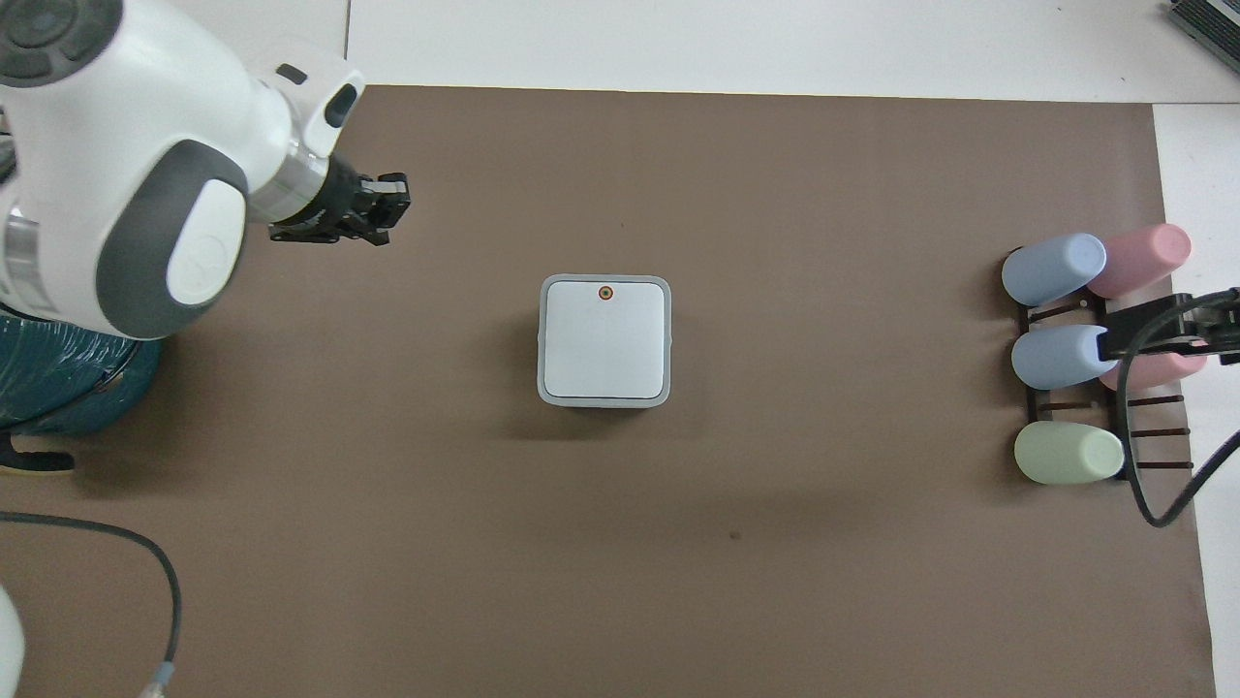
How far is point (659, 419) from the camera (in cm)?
86.8
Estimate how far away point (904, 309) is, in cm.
89.1
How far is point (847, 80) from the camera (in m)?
0.941
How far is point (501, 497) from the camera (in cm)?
85.4
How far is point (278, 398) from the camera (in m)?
0.858
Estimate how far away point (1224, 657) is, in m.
0.832
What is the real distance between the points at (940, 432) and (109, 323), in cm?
86.7
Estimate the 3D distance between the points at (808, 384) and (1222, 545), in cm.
56.4
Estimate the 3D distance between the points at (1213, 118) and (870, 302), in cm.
56.0
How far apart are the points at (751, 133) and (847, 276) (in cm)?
24.0
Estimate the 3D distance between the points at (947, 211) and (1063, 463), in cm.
35.7
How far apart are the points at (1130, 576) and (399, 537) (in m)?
0.936
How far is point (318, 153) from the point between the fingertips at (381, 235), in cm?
20.2
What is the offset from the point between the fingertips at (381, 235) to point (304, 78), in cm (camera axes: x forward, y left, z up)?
-20.8, -2.3, 7.1
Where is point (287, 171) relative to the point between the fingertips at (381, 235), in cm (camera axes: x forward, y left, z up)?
-22.2, -1.8, 0.4
